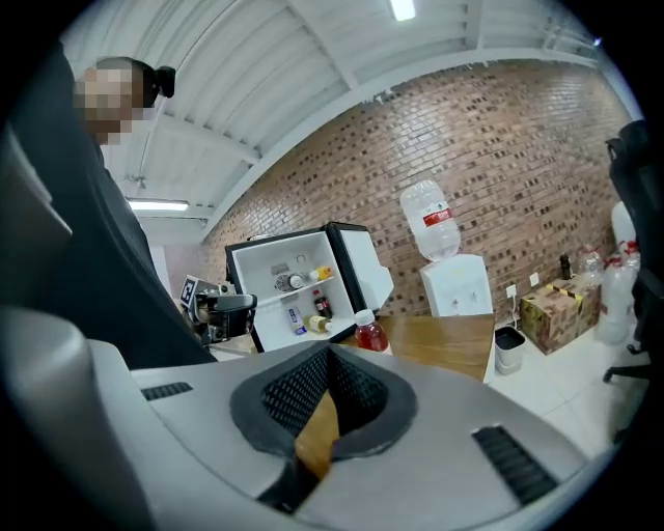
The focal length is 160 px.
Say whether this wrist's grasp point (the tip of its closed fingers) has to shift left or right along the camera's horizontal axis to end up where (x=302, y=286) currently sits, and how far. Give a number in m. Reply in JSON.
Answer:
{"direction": "left", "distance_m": 0.116}

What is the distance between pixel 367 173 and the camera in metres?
1.259

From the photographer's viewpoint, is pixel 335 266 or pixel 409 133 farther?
pixel 409 133

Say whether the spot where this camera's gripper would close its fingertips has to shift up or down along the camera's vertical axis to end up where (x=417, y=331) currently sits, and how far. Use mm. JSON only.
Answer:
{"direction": "down", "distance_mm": 192}

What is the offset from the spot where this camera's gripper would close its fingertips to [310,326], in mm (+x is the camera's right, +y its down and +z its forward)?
(-86, 235, 564)

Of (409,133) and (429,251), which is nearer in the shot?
(429,251)

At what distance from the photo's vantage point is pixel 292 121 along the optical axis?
5.131 feet

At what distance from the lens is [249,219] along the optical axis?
2.059 meters

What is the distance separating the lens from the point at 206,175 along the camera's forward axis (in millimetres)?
1851

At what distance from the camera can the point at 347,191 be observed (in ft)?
4.481

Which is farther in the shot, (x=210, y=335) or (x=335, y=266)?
(x=335, y=266)

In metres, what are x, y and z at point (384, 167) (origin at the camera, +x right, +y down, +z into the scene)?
(0.454, -0.815, 1.188)

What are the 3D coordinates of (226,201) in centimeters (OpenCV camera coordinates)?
(-180.9, -104.8, 231.4)

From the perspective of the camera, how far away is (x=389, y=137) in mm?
1121

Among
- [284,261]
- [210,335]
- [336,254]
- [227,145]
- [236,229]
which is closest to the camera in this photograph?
[210,335]

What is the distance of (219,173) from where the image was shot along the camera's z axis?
6.358 ft

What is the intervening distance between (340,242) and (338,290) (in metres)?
0.220

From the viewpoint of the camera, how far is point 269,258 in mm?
706

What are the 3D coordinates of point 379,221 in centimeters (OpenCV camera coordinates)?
(40.5, -34.8, 127.4)

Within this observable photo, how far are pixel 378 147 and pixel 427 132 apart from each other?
0.460m

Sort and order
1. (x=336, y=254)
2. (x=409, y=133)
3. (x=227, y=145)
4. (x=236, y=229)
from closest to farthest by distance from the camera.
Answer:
(x=336, y=254) → (x=409, y=133) → (x=227, y=145) → (x=236, y=229)

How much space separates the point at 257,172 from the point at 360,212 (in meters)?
1.600

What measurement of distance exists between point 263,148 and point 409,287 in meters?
2.526

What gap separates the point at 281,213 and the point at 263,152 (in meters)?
1.077

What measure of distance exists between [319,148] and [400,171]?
889 millimetres

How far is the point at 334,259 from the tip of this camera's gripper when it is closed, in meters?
0.575

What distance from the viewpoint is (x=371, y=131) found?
46.35 inches
